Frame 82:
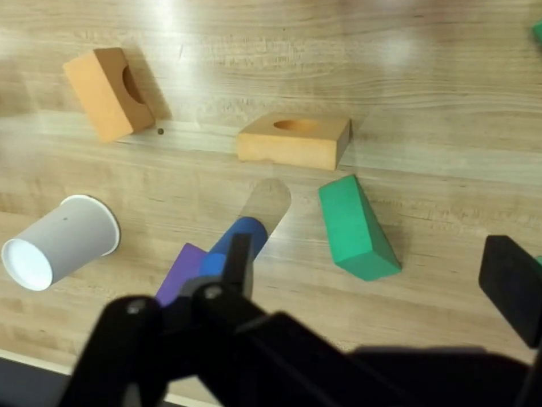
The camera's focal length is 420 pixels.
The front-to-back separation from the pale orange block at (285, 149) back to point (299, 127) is 5 cm.
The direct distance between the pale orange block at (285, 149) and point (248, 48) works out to 11 cm.
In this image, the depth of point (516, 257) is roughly 13 cm.
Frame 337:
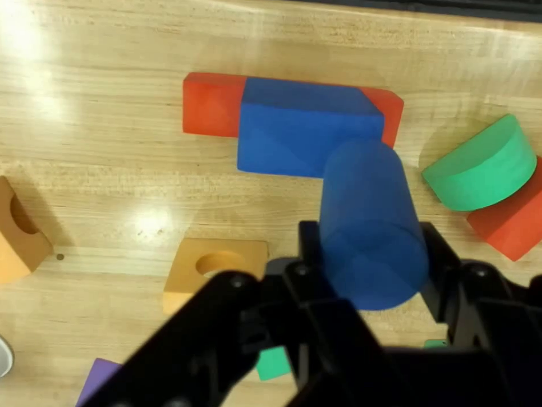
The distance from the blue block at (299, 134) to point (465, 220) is 22 cm.
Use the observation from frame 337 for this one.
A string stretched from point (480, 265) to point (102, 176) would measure 30 cm.
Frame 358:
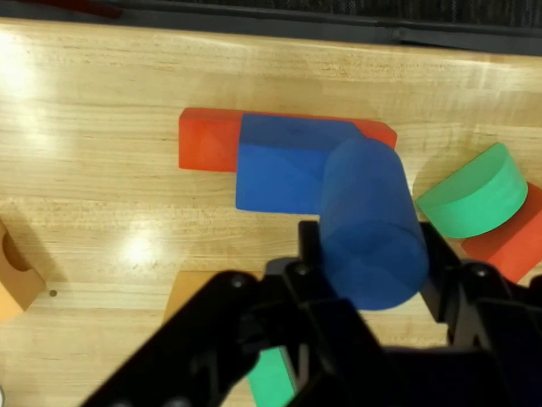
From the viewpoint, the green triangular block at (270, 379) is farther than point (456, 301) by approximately 24 cm.
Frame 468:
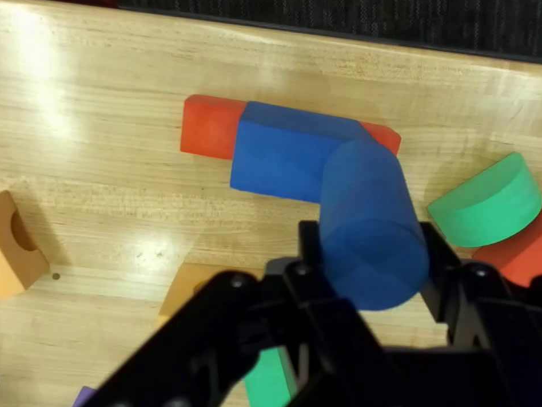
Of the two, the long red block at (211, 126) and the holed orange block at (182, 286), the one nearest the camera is the long red block.
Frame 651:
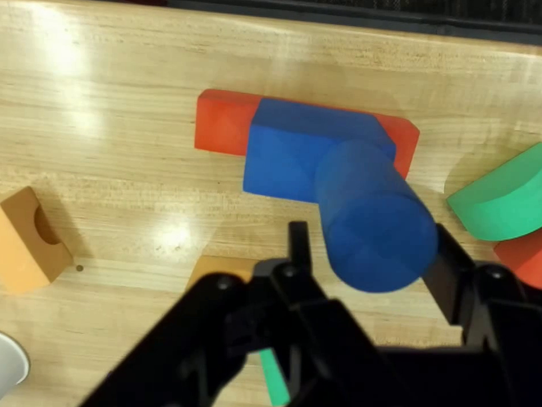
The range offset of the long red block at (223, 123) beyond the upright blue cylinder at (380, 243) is 14 cm.
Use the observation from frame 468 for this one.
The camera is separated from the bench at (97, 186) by 35 cm.
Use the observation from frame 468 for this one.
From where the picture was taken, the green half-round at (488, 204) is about 29 cm away.
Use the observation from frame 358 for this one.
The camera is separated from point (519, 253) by 32 cm.
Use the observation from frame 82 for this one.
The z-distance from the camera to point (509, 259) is 14 cm.
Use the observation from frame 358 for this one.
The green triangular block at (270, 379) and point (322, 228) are 26 cm apart.
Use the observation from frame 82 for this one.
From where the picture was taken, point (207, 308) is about 11 cm away.
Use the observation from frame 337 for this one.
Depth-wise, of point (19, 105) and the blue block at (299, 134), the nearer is the blue block at (299, 134).
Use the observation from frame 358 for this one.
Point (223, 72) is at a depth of 30 cm.
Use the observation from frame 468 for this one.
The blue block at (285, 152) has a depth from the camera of 21 cm.
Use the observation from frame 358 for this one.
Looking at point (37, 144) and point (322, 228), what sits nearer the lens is point (322, 228).
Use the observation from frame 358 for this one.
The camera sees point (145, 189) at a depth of 34 cm.
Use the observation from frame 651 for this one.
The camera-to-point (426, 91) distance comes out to 30 cm.
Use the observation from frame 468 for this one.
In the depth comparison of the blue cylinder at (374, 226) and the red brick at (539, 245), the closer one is the blue cylinder.
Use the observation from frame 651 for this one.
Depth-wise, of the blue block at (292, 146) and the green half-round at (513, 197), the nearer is the blue block.
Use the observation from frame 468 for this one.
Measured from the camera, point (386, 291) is 14 cm away.
